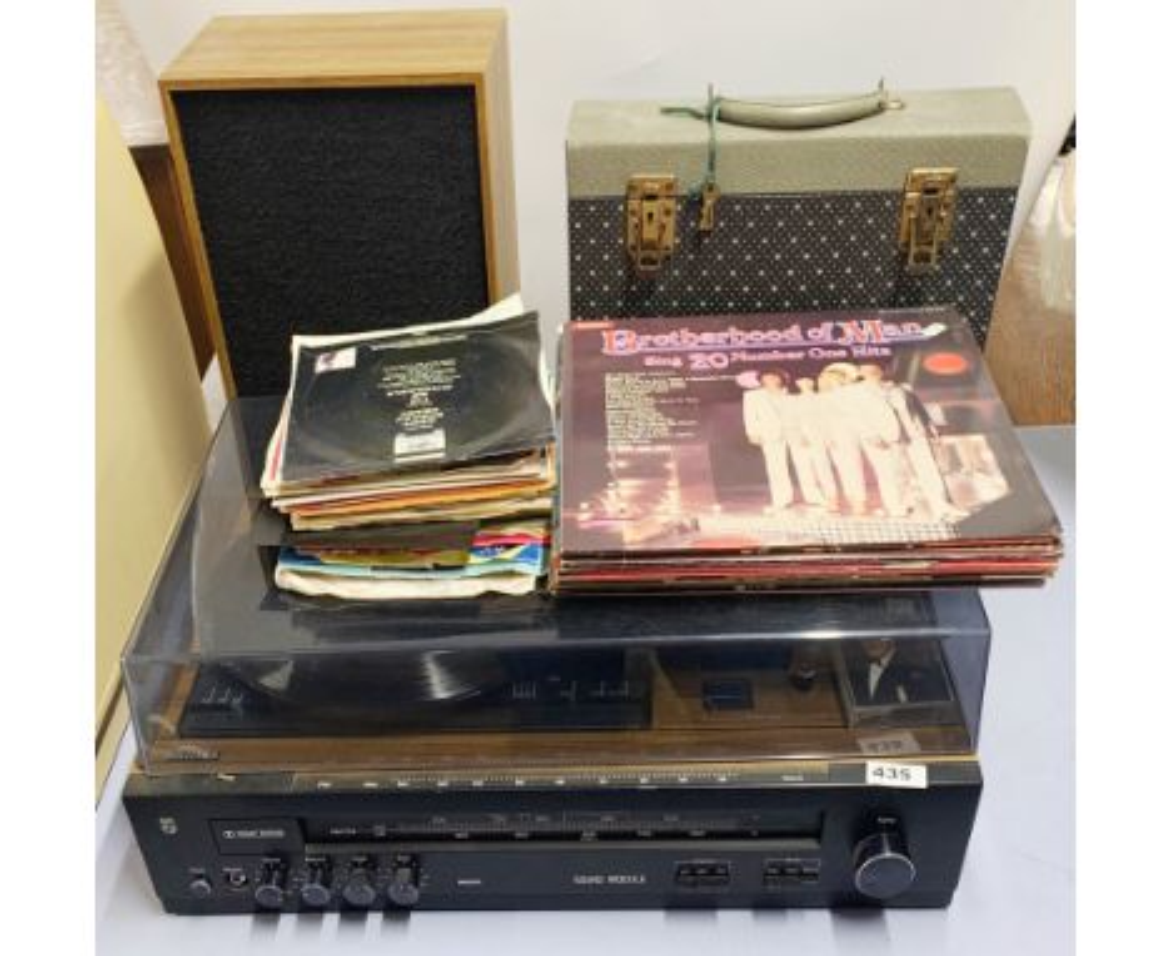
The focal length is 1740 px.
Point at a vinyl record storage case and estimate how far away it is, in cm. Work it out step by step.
Location: (791, 203)
Edge pixels: (571, 213), (1017, 188)
Span in the image = sqrt((1017 - 571)^2 + (213 - 188)^2) = 447 px
Actual span ≈ 33.2 cm
Distance from the camera = focal length * actual span / span in the image = 1740 * 33.2 / 447 = 129.2 cm
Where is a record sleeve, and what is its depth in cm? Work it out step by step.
Location: (791, 449)
Edge pixels: (566, 439), (1032, 469)
Span in the image = sqrt((1032 - 566)^2 + (469 - 439)^2) = 467 px
Actual span ≈ 31.4 cm
Distance from the camera = focal length * actual span / span in the image = 1740 * 31.4 / 467 = 117.0 cm
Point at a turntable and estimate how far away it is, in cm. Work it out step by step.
Location: (536, 737)
Edge pixels: (131, 699), (979, 774)
Span in the image = sqrt((979 - 131)^2 + (774 - 699)^2) = 851 px
Actual span ≈ 56.1 cm
Distance from the camera = focal length * actual span / span in the image = 1740 * 56.1 / 851 = 114.7 cm
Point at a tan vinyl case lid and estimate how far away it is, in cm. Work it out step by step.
Location: (801, 153)
Edge pixels: (566, 153), (1027, 138)
Span in the image = sqrt((1027 - 566)^2 + (153 - 138)^2) = 461 px
Actual span ≈ 33.8 cm
Distance from the camera = focal length * actual span / span in the image = 1740 * 33.8 / 461 = 127.6 cm
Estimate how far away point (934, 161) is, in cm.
127.8
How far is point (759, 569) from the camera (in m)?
1.106
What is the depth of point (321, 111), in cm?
124.6
